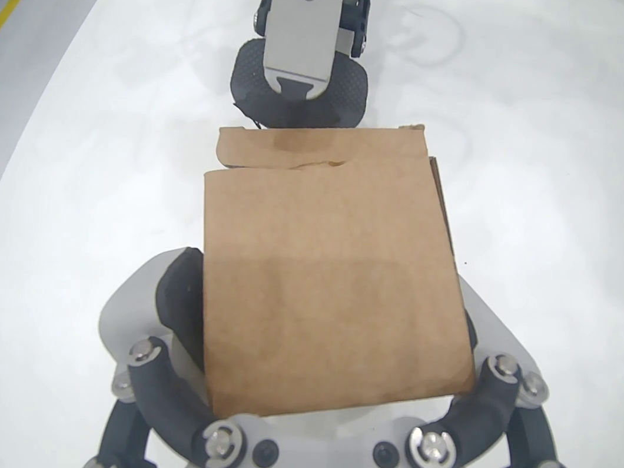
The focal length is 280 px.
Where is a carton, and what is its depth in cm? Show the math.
Location: (331, 282)
Edges: (332, 129), (340, 408)
Size in pixels = √((340 - 332)² + (408 - 129)²) = 279 px
Real size ≈ 9.5 cm
Distance from the camera = focal length · real size / size in pixels = 280 · 9.5 / 279 = 9.5 cm
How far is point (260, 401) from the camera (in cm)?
8.1
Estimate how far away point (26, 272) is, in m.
0.17
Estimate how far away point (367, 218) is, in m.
0.10
